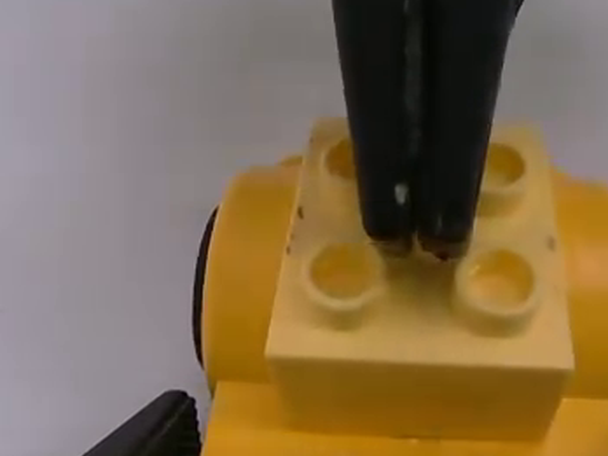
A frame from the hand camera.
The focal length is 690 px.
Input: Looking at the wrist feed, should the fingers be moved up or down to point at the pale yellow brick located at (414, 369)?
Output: up
